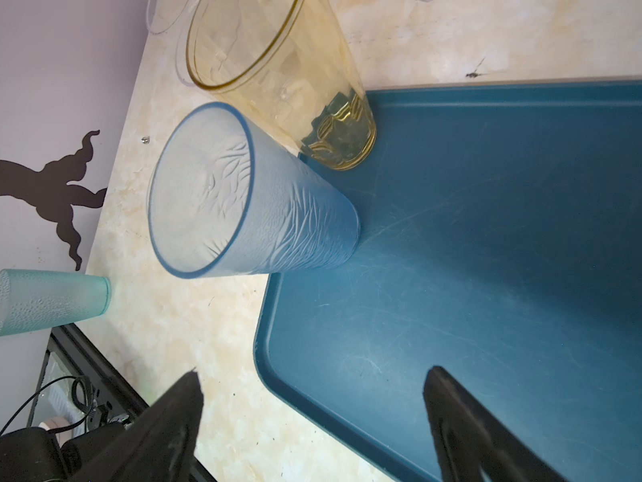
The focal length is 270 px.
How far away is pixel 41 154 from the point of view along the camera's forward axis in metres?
0.436

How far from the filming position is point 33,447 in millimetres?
263

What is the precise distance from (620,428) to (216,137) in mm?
275

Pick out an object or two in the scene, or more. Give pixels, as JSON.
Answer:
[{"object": "frosted glass", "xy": [255, 196]}]

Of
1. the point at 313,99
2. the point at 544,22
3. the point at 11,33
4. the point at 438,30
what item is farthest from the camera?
the point at 11,33

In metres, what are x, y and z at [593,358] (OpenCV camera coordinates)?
(0.161, 0.064, 0.166)

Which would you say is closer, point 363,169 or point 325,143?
point 325,143

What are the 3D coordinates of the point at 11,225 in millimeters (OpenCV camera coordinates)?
(-507, -23, 426)

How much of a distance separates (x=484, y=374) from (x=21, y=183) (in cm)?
66.8

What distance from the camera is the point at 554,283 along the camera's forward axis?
0.178 meters

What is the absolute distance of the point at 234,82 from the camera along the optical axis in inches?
5.02

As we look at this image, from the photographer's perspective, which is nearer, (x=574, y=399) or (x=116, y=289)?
(x=574, y=399)

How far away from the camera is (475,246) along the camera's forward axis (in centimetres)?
19.9

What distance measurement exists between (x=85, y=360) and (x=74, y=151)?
1.105 ft

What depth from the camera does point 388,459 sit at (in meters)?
0.211

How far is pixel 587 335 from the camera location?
168 millimetres

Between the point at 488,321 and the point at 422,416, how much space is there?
0.266 feet

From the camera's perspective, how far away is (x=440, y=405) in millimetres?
90
